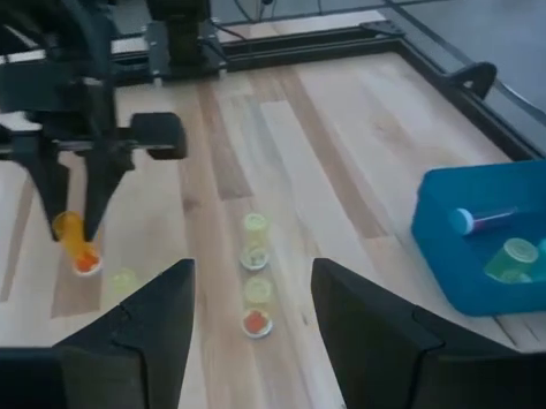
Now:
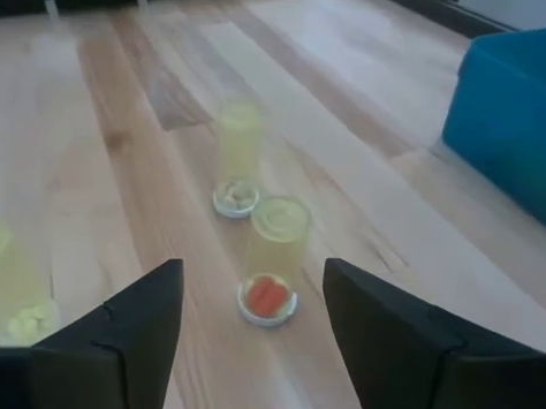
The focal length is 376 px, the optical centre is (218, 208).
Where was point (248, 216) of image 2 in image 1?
[259, 270]
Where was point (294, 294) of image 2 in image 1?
[271, 323]
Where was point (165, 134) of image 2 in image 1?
[220, 203]
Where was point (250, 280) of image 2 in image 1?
[248, 311]
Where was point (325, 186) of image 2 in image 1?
[313, 255]
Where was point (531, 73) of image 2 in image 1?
[485, 190]
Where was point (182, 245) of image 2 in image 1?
[216, 284]
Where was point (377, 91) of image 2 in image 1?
[378, 180]
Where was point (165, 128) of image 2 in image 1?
[221, 198]
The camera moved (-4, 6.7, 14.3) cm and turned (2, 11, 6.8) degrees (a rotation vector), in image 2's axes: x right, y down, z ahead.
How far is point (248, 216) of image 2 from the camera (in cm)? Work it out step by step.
Match in image 1: (259, 270)
Lens distortion: small
Corrected for the turn = (259, 270) rotated by (-2, -11, -6.8) degrees = (195, 282)
Parallax in y = 282 - 216 = 66 px
Pixels from centre = 282 - 208 = 74 px
Depth = (focal length * move down - pixels from centre * move ahead) / parallax = (376 * 6.7 - 74 * 14.3) / 66 = (2519.2 - 1058.2) / 66 = 1461 / 66 = 22.1 cm
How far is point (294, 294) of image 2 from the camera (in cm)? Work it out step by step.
Match in image 1: (271, 323)
Lens distortion: small
Corrected for the turn = (271, 323) rotated by (-2, -11, -6.8) degrees = (213, 333)
Parallax in x = 213 - 294 = -81 px
Pixels from centre = 213 - 218 = -5 px
Depth = (focal length * move right - pixels from centre * move ahead) / parallax = (376 * (-4) - (-5) * 14.3) / (-81) = (-1504 - (-71.5)) / (-81) = -1432.5 / (-81) = 17.7 cm
